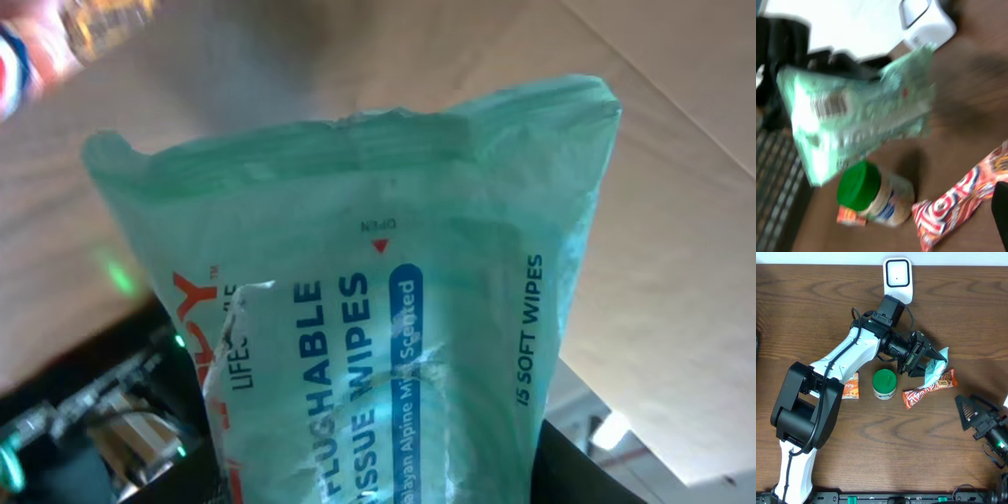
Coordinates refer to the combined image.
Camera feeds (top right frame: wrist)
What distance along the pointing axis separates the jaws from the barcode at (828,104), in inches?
Looks like 2.8 inches.
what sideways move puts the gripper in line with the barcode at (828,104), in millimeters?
Roughly 23 millimeters left for the barcode at (828,104).
